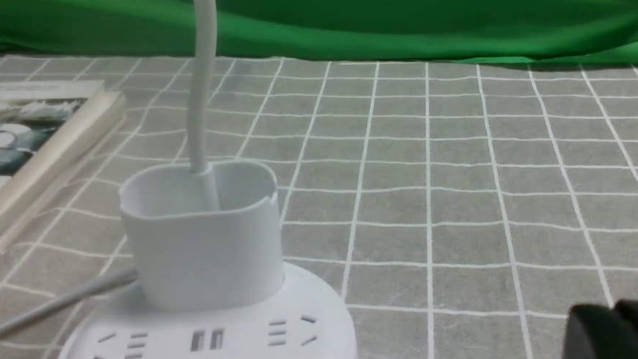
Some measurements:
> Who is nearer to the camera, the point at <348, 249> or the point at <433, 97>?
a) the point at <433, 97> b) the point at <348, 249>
b
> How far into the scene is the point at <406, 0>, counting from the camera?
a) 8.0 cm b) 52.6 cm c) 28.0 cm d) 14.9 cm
b
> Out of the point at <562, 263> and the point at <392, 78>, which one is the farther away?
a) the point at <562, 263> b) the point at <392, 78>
b
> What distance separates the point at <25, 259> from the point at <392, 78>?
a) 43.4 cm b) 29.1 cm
b
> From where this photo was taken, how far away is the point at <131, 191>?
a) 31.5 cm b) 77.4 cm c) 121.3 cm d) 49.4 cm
a
